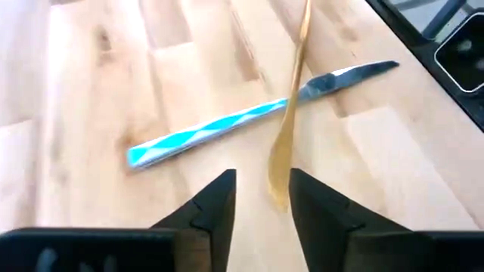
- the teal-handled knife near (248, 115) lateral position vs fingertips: left 7 mm
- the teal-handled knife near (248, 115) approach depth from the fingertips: 74 mm
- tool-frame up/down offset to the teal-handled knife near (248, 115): up 11 mm
